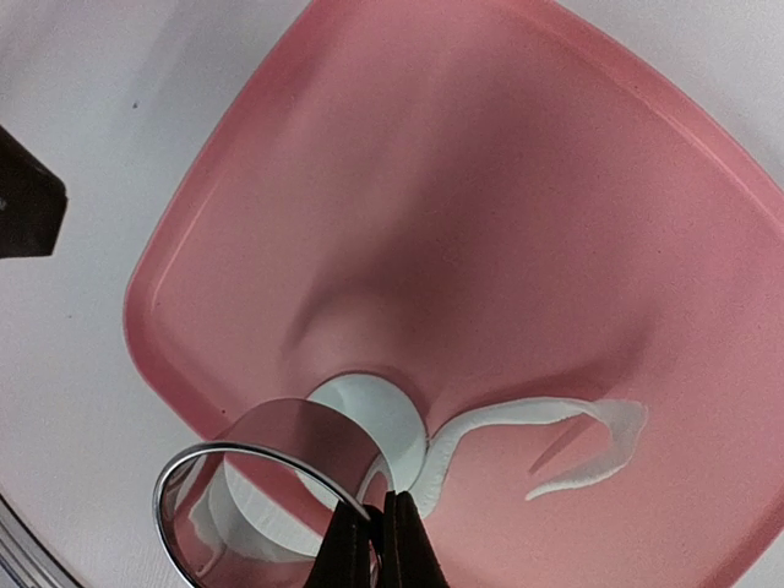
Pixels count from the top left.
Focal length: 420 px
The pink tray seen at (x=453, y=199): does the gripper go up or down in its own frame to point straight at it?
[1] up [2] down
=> [1]
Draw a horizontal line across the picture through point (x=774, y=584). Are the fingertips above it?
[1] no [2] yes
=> [2]
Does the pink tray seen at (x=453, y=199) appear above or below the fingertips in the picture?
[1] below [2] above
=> [2]
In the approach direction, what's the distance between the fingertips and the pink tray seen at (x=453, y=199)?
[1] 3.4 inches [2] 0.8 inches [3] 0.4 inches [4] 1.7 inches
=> [1]
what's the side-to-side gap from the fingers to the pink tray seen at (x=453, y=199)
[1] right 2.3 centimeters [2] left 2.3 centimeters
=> [1]
